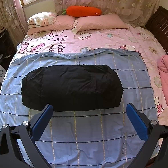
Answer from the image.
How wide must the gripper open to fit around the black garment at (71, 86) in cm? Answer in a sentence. The black garment at (71, 86) has a width of 25.0cm.
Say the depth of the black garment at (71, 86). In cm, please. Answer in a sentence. Seen from the camera, the black garment at (71, 86) lies at a depth of 40.9cm.
